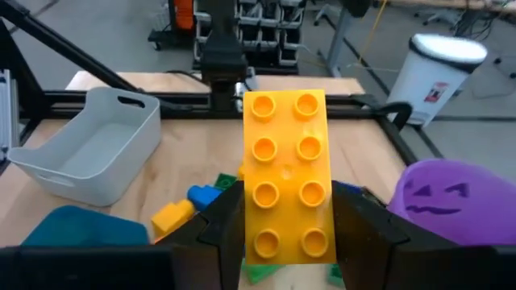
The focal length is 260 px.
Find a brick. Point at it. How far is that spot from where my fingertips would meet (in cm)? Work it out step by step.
Where the fingertips would meet: pixel (284, 191), depth ~ 10.9 cm
Brick: pixel (287, 174), depth ~ 9.7 cm
Ahead = object depth - fingertip depth = 9.7 - 10.9 = -1.2 cm
Right of the fingertips ~ 0.0 cm
Down from the fingertips ~ -0.8 cm
Total distance = sqrt(ahead**2 + right**2 + down**2) = sqrt((-1.2)**2 + 0.0**2 + (-0.8)**2) = 1.4 cm
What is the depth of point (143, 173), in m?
0.447
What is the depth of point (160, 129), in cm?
48.5
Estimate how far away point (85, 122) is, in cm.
46.3
